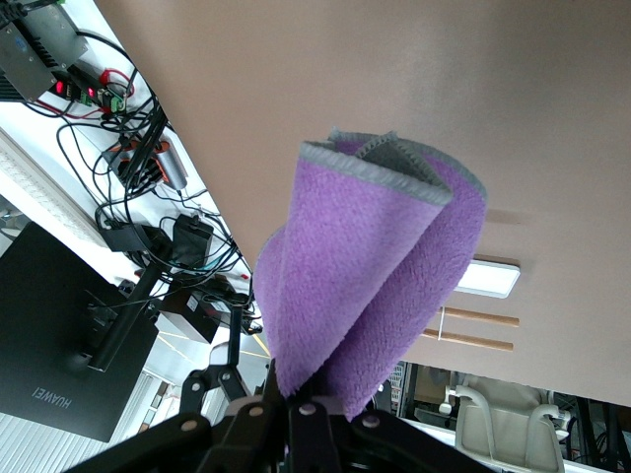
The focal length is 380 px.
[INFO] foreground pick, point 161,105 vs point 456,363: point 161,105
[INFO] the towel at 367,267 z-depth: 122 millimetres
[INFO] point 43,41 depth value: 478 millimetres
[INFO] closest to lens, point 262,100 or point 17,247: point 262,100
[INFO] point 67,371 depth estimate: 807 millimetres
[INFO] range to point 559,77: 380 millimetres
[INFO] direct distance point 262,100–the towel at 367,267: 438 millimetres
